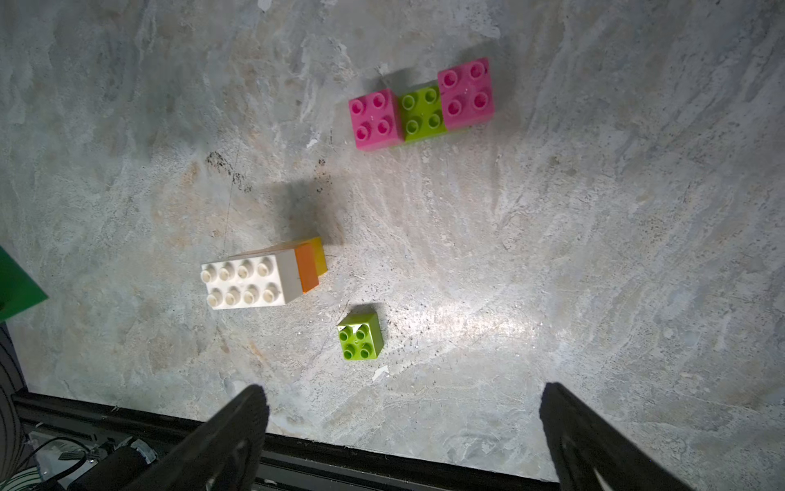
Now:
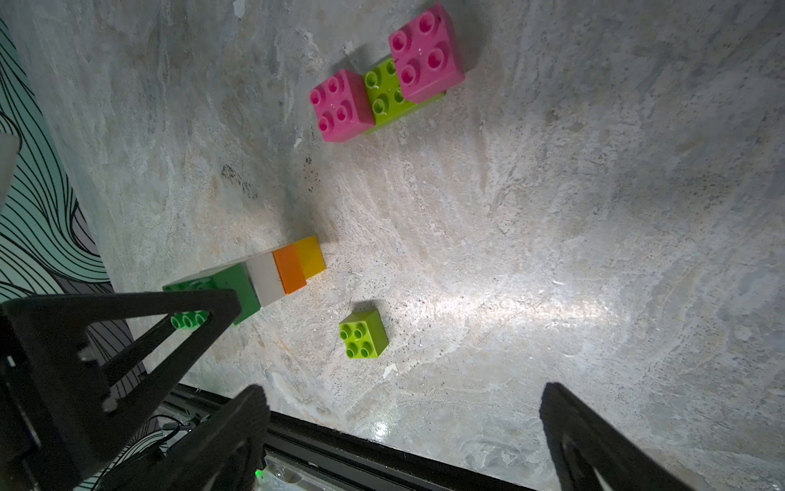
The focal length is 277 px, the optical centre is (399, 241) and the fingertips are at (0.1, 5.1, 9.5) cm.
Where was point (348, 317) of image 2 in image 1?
[343, 320]
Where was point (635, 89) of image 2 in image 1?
[614, 152]
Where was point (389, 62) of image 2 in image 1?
[429, 91]
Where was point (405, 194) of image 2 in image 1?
[421, 207]
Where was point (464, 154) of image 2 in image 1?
[480, 179]
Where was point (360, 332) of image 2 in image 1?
[362, 333]
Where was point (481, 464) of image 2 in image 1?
[461, 456]
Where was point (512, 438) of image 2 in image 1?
[493, 429]
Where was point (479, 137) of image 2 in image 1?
[495, 168]
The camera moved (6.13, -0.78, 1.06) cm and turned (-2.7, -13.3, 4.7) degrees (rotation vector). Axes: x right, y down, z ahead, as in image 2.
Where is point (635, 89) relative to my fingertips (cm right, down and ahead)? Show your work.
Match in image 1: (614, 152)
Lens distortion: small
With the camera's turn undone = (614, 152) rotated by (2.7, 13.3, -4.7) degrees = (737, 87)
Disparity in x = 737 - 635 = 102 px
Pixels from centre = 737 - 399 = 338 px
Depth = (focal length * move right - pixels from centre * move ahead) / disparity = (277 * 6.13 - 338 * 1.06) / 102 = (1698.01 - 358.28) / 102 = 1339.73 / 102 = 13.1 cm
Right of the camera ~ 11.2 cm
Down from the camera ~ -6.7 cm
From the fingertips = (right, down, depth) - fingertips = (11.2, -6.7, 13.1) - (0.1, 5.1, 9.5) = (11.1, -11.8, 3.6) cm
If I closed now, would that point be between the fingertips? no
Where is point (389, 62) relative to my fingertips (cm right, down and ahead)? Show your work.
Match in image 1: (429, 91)
Lens distortion: small
With the camera's turn undone = (429, 91) rotated by (2.7, 13.3, -4.7) degrees = (484, 61)
Disparity in x = 484 - 389 = 95 px
Pixels from centre = 484 - 399 = 85 px
Depth = (focal length * move right - pixels from centre * move ahead) / disparity = (277 * 6.13 - 85 * 1.06) / 95 = (1698.01 - 90.1) / 95 = 1607.91 / 95 = 16.9 cm
Right of the camera ~ -0.6 cm
Down from the camera ~ -10.2 cm
From the fingertips = (right, down, depth) - fingertips = (-0.6, -10.2, 16.9) - (0.1, 5.1, 9.5) = (-0.7, -15.3, 7.4) cm
If I closed now, would that point be between the fingertips? no
